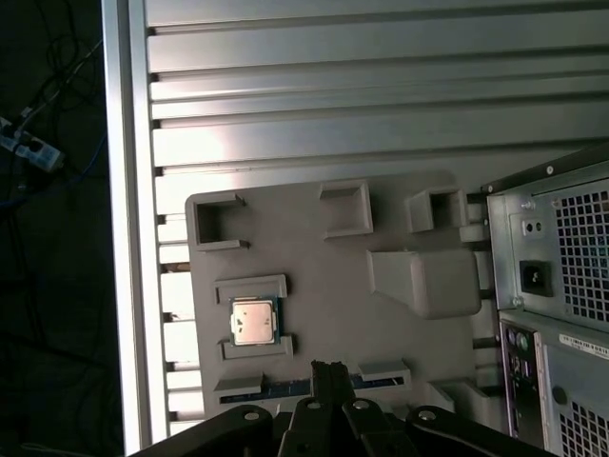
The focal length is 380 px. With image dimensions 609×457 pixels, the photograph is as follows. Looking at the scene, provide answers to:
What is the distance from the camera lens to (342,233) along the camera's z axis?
0.862 feet

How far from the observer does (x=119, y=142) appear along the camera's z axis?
0.308 metres

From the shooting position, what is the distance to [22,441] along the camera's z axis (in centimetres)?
110.3

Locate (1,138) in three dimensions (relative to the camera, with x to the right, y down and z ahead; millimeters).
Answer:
(-903, -283, 1108)

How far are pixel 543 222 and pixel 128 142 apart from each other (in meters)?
0.323

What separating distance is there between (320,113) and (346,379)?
235 millimetres

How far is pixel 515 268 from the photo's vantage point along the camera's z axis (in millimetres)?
296

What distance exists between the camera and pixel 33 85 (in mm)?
1156

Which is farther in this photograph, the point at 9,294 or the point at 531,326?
the point at 9,294

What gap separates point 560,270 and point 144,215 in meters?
0.308

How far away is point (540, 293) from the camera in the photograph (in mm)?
263

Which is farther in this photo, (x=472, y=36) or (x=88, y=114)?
(x=88, y=114)

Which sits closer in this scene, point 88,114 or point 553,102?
point 553,102

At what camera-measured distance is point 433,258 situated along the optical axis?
6.42 inches

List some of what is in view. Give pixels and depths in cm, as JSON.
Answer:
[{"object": "computer case", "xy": [552, 314], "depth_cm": 25.6}, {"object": "grey fixture plate", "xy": [324, 276], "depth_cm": 30.0}, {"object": "cpu", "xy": [254, 321], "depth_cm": 28.5}, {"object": "long narrow stick", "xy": [276, 387], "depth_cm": 29.1}, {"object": "ribbed aluminium table", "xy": [314, 106], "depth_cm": 31.4}]

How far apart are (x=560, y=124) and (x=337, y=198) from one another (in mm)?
202

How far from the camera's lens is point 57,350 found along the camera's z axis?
1113 millimetres

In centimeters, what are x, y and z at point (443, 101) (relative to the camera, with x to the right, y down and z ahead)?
(11.7, -11.1, 31.5)
